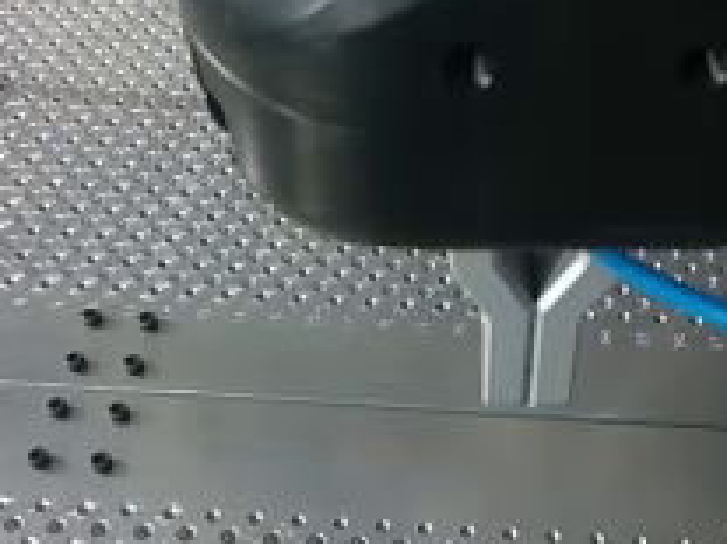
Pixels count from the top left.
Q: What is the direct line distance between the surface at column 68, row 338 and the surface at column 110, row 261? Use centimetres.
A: 6cm
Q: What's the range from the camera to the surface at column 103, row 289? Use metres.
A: 0.61m
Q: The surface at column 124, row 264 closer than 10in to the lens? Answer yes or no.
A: no
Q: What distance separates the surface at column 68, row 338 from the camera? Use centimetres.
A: 58cm
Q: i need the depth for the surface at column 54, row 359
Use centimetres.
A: 57cm
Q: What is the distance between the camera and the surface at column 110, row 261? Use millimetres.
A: 620mm
